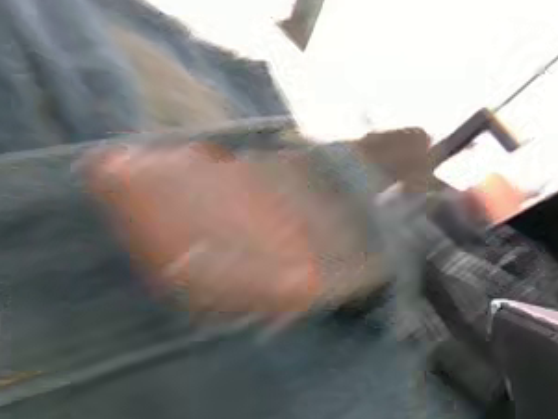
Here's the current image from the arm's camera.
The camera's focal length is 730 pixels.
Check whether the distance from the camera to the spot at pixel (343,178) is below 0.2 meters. Yes
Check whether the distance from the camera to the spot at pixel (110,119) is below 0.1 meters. No
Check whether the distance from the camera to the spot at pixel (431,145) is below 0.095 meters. No
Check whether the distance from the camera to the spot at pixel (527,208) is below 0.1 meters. No
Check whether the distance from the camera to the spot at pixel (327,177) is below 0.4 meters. Yes
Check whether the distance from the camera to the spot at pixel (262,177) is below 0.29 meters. Yes
